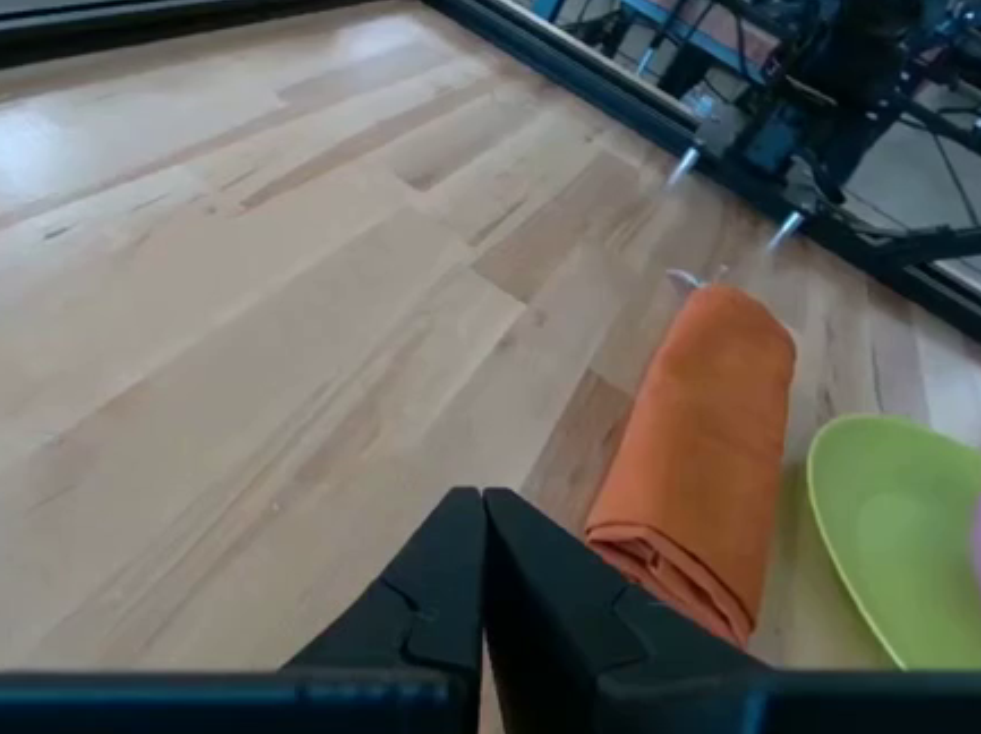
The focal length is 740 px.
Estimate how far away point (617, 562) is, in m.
0.281
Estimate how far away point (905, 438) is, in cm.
43.0
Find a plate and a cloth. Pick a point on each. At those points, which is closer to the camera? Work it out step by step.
Plate: pixel (898, 479), depth ≈ 41.5 cm
Cloth: pixel (680, 517), depth ≈ 28.1 cm
Comparison: 28.1 < 41.5
Answer: cloth
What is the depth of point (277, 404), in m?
0.281
